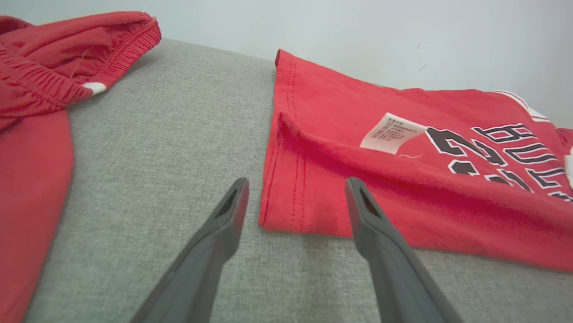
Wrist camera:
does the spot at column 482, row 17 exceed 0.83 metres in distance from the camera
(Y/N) N
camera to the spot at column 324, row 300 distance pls 0.098 metres
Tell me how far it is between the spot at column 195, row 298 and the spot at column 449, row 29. 0.563 metres
